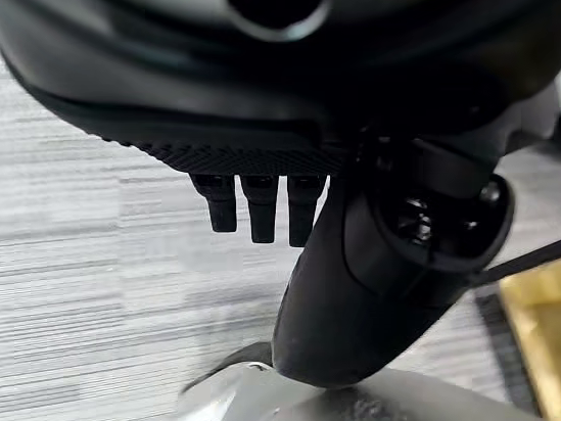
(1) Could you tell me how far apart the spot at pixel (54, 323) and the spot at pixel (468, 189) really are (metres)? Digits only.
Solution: 0.56
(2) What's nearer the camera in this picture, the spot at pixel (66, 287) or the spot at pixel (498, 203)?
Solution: spot at pixel (498, 203)
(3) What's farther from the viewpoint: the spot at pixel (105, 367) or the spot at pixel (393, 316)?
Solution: spot at pixel (105, 367)
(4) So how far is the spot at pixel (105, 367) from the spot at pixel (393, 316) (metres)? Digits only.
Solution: 0.51
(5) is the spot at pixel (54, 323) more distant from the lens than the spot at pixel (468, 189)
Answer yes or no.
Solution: Yes.
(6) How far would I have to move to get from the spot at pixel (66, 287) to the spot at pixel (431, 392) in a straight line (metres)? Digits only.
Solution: 0.53
